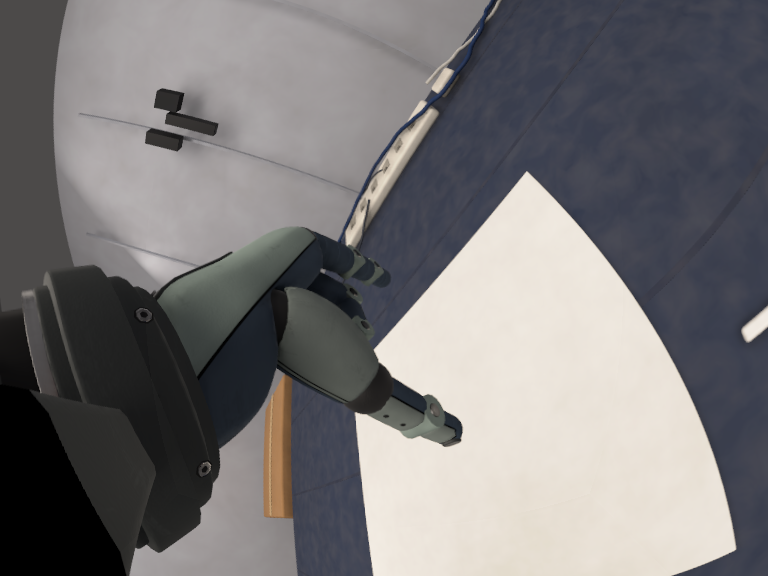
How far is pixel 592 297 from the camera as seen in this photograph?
270 millimetres

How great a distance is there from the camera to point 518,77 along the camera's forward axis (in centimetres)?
44.3

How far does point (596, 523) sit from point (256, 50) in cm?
160.4

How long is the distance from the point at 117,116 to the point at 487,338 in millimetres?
1813

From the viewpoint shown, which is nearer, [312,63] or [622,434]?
[622,434]

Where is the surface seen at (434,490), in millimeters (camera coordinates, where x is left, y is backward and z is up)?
(-77, -389, -309)

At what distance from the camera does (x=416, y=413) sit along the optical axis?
100 millimetres

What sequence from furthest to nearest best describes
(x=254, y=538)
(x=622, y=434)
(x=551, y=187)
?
(x=254, y=538) > (x=551, y=187) > (x=622, y=434)

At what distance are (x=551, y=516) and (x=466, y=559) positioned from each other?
6.07 inches

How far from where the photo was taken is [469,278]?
1.517 ft

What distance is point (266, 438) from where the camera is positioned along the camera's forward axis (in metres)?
1.526

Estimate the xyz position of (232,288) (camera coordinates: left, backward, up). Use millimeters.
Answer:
(37, -67, 0)

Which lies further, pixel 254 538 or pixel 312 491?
pixel 254 538

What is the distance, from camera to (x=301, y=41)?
931 mm

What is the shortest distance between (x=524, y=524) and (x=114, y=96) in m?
1.987

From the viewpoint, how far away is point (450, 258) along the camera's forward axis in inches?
20.66

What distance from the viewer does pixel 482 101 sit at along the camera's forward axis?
53.7cm

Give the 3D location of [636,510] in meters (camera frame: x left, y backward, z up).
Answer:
(-0.225, -0.150, -0.198)

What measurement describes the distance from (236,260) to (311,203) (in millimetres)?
1558

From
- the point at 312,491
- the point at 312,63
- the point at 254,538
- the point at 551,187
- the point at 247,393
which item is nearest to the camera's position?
the point at 247,393

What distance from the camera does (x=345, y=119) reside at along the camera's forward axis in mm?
1229

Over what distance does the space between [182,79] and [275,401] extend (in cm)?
165.8

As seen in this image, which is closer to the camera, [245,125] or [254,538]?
[245,125]
